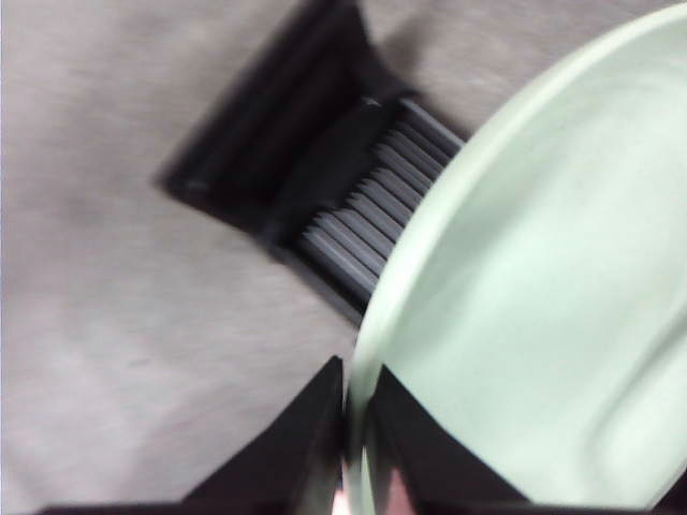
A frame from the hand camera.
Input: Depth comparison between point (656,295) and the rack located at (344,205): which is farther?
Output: the rack located at (344,205)
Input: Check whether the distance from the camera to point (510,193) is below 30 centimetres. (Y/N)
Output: Y
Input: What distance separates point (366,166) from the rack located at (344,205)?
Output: about 2.3 centimetres
